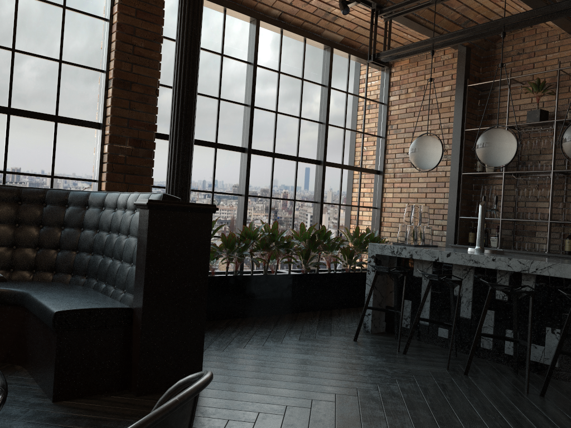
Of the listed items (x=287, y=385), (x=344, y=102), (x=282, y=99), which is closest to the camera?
(x=287, y=385)

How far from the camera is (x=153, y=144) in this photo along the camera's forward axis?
4.96m

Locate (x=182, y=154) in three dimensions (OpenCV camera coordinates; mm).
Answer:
(-819, -473, 3939)

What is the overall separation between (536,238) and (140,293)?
5.00 metres

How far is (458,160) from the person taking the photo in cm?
644

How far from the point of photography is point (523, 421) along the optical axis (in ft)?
9.52

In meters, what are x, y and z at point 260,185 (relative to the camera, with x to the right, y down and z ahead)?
(-0.30, -0.35, 6.08)

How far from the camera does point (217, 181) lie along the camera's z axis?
18.6 feet

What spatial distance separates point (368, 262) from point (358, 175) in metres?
2.41

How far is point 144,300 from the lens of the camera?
289 cm

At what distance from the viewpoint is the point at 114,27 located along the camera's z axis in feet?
15.6

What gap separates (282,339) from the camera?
4456 millimetres

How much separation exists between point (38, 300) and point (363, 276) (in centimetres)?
429

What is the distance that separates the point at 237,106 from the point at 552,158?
3.65 m

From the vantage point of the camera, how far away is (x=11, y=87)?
14.2 ft

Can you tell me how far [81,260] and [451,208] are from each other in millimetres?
4651

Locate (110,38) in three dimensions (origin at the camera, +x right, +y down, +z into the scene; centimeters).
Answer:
(-169, -170, 479)

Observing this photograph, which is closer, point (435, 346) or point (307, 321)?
point (435, 346)

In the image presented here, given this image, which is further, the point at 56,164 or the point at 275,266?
the point at 275,266

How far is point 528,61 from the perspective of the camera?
6.21 meters

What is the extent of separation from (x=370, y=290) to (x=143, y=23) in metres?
3.41

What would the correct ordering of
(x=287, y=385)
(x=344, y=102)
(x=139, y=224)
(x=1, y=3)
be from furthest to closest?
(x=344, y=102), (x=1, y=3), (x=287, y=385), (x=139, y=224)
